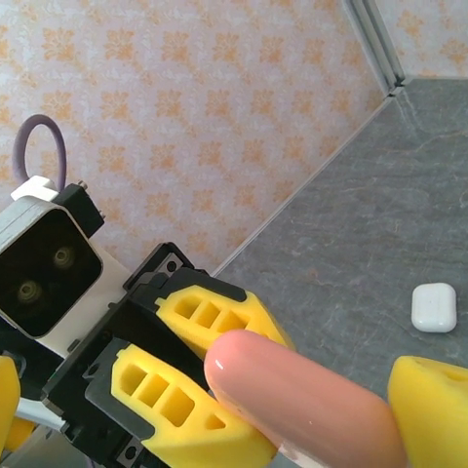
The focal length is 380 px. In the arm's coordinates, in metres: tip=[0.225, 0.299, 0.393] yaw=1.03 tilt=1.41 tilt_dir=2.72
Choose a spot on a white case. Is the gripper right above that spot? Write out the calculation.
White case: pixel (434, 305)
Going straight down, the gripper lands at: (278, 429)
Gap right in the image ≈ 0.063 m
Gap up in the image ≈ 0.233 m
Image right, in the arm's axes = (cos(yaw), sin(yaw)) = (cos(1.03), sin(1.03)) = (0.515, 0.857)
Image up, in the arm's axes = (-sin(yaw), cos(yaw)) = (-0.857, 0.515)
Move = gap right × image right + gap up × image up = 0.063 × (0.515, 0.857) + 0.233 × (-0.857, 0.515) = (-0.167, 0.174) m
Target = tip + move = (0.225, 0.299) + (-0.167, 0.174) = (0.058, 0.473) m
Distance to move = √((-0.167)² + 0.174²) = 0.241 m
Lined up (within 0.02 m)? 0.241 ≥ 0.02, so no
